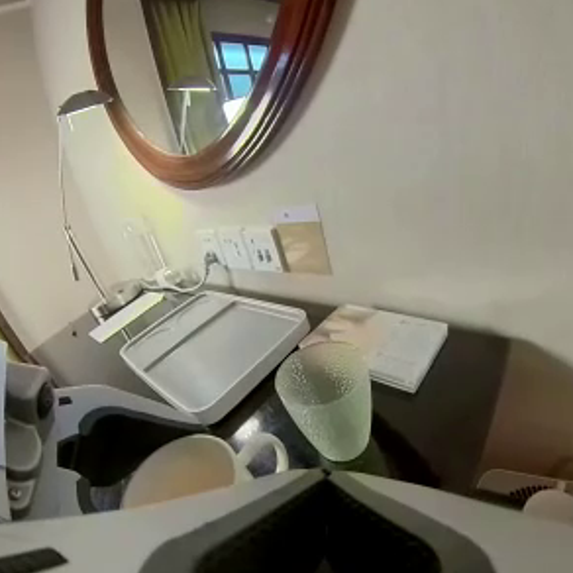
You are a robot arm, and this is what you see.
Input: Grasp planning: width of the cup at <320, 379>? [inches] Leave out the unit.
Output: 2.7
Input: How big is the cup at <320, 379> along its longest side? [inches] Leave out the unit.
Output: 4.4
